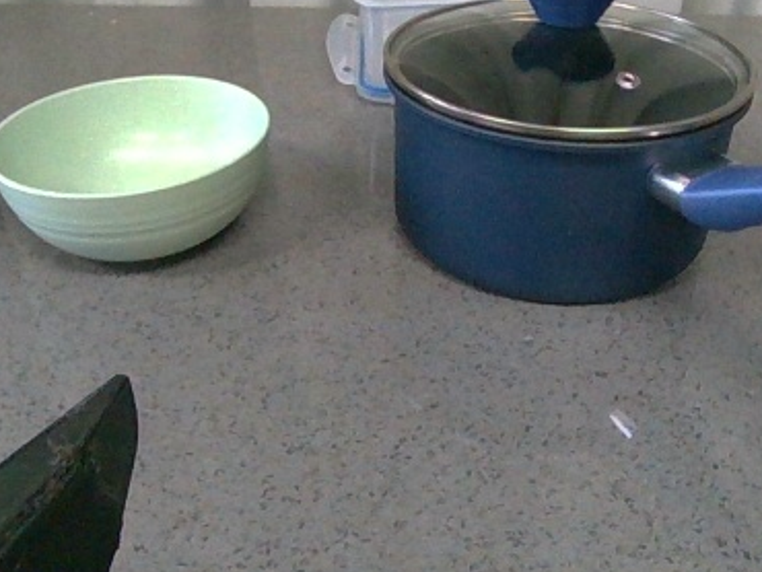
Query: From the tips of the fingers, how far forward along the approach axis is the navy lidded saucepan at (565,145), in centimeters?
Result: 21.5 centimeters.
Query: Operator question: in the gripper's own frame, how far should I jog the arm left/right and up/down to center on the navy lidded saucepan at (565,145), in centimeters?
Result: 6.0 centimeters to the right, 6.7 centimeters down.
